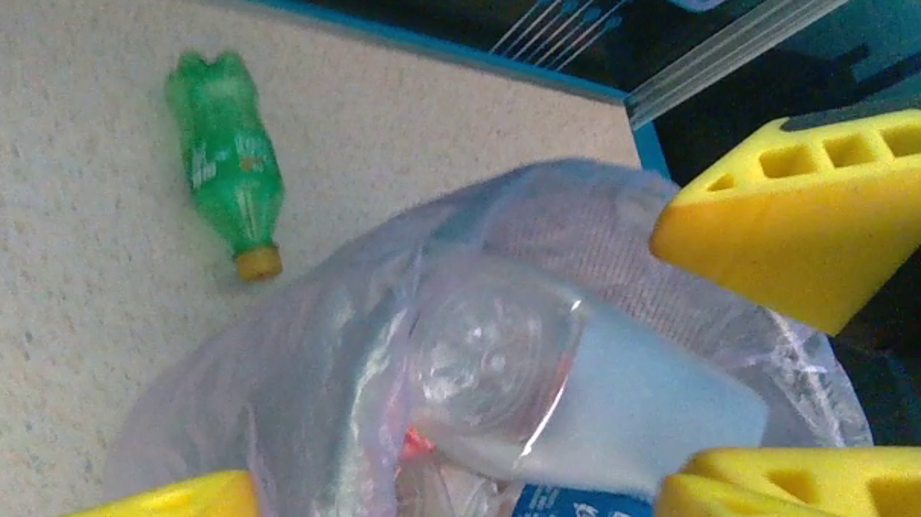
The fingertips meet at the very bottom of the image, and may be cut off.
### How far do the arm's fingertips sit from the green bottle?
approx. 34.7 centimeters

